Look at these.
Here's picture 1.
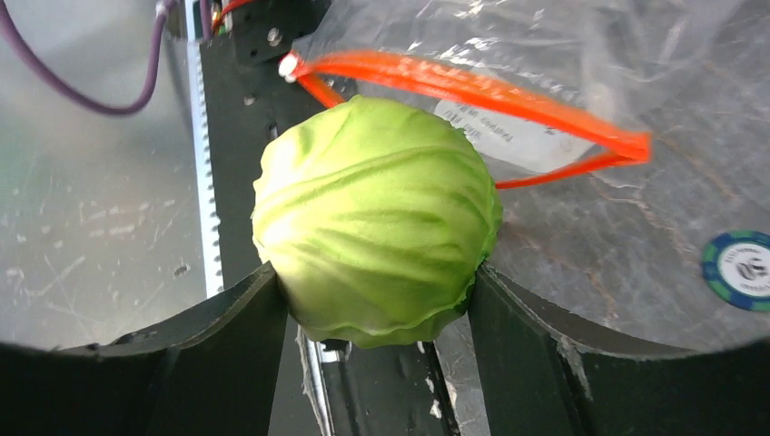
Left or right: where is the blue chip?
Right.

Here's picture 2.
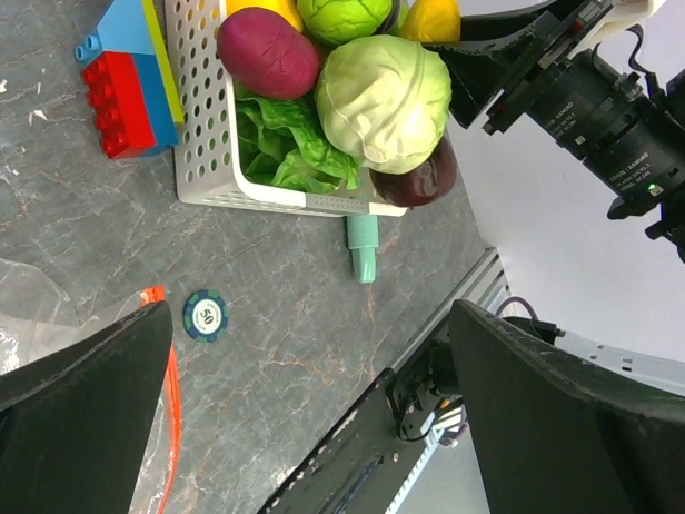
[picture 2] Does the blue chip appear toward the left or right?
Left.

